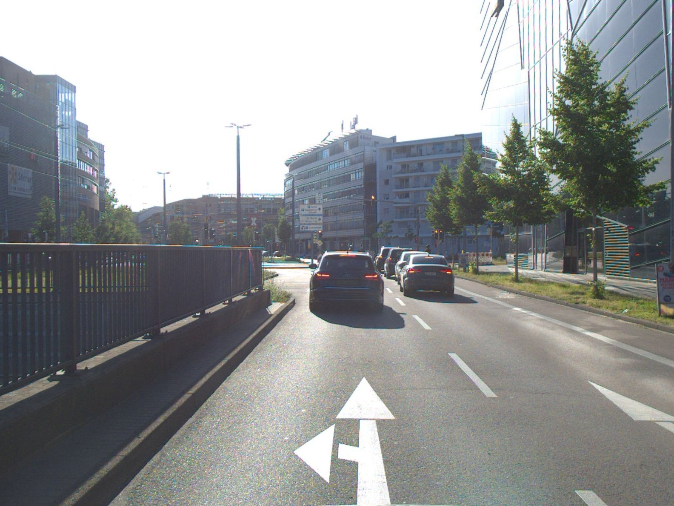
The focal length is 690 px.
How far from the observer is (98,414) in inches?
217

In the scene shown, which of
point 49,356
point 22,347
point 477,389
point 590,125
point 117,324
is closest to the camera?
point 22,347

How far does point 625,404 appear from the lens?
7.07m

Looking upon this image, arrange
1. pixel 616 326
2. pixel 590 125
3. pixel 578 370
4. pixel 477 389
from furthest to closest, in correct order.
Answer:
pixel 590 125 > pixel 616 326 > pixel 578 370 > pixel 477 389

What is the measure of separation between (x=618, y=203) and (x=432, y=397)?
14097mm

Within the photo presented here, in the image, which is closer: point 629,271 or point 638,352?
point 638,352

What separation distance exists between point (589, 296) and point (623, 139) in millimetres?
4700

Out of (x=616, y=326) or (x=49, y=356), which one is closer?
(x=49, y=356)

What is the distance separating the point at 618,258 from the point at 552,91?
12.3 metres

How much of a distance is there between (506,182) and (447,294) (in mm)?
6877

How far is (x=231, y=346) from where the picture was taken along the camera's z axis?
9.80m

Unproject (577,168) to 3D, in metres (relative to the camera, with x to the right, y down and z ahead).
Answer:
(7.03, -2.36, 19.80)

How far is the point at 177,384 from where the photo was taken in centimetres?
710

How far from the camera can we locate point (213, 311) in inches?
453

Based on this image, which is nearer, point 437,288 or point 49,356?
point 49,356

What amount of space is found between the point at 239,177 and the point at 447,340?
174ft

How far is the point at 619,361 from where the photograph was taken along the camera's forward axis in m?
9.81

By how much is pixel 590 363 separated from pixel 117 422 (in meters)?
6.81

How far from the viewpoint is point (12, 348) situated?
14.9ft

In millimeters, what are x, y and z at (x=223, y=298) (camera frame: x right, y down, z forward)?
(-1973, 757, 12024)

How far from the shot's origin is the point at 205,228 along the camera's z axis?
52.5m

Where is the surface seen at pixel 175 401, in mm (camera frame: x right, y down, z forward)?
(-1474, 1301, 6369)

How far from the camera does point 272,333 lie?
1247 centimetres
